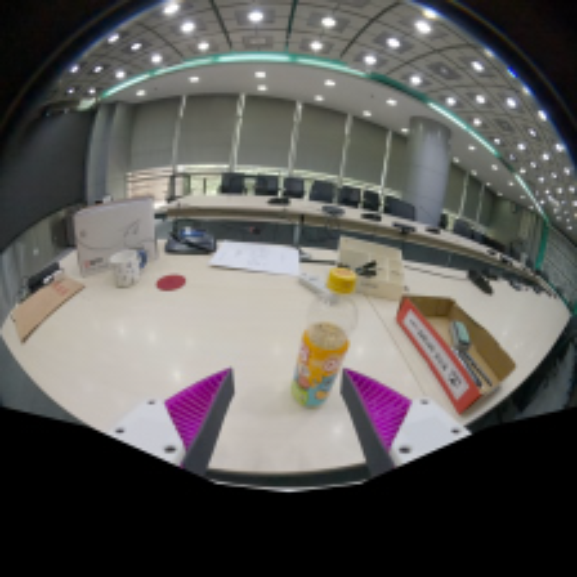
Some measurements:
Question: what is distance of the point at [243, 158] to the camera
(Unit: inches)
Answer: approx. 178.9 inches

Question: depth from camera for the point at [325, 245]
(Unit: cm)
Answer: approx. 228.6 centimetres

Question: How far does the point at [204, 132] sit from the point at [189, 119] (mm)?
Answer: approx. 567 millimetres

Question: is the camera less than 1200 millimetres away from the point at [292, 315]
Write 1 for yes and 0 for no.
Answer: 1

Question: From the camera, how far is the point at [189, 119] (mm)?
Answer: approx. 3660 millimetres

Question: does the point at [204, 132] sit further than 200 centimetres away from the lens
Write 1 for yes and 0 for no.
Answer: 1

